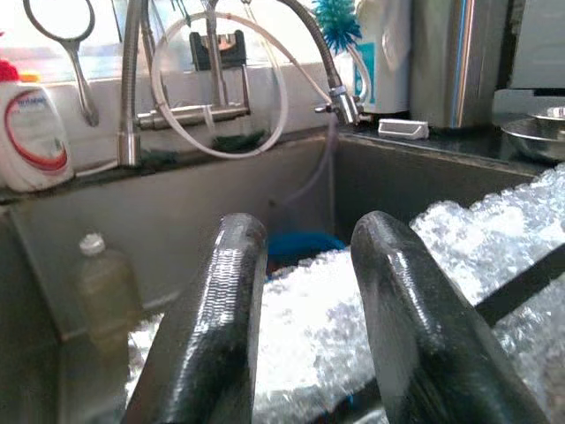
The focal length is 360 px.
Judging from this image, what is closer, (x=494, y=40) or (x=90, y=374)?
(x=90, y=374)

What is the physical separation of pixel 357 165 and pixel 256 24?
280 mm

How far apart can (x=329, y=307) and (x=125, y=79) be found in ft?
1.127

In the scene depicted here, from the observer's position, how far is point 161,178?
20.88 inches

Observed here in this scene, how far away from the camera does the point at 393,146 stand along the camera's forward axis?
1.791ft

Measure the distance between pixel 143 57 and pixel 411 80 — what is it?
0.430 meters

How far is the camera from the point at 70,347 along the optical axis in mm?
490

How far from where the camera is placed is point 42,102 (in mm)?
456

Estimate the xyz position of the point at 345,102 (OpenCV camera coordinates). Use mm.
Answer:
(86, -152, 486)

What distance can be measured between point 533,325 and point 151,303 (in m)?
0.535

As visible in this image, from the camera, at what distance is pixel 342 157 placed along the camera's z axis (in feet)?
2.131

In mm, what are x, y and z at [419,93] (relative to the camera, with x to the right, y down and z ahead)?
(225, -197, 578)

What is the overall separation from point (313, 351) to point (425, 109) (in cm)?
54.4

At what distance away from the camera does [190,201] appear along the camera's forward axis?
56.3 centimetres

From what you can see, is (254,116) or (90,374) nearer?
(90,374)

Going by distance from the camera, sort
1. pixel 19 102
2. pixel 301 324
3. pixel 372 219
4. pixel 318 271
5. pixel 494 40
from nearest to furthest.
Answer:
pixel 372 219, pixel 301 324, pixel 318 271, pixel 19 102, pixel 494 40

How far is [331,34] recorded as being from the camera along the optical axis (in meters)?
0.488

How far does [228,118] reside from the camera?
57.4cm

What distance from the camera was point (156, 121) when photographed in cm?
51.9

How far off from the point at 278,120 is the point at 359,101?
180mm

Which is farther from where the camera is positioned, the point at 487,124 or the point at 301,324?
the point at 487,124

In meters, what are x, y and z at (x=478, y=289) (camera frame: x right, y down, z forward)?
(0.090, 0.035, 0.162)

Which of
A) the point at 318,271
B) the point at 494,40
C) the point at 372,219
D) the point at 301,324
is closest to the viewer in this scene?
the point at 372,219
